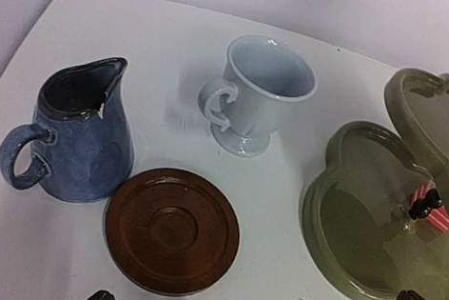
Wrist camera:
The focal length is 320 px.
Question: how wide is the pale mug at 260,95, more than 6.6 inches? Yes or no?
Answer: No.

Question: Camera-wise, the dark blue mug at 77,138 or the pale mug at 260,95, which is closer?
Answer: The dark blue mug.

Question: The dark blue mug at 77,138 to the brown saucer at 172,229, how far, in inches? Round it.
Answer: 4 inches.

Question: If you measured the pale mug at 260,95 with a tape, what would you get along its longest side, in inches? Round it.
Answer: 5 inches.

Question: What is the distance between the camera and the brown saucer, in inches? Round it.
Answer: 10 inches.

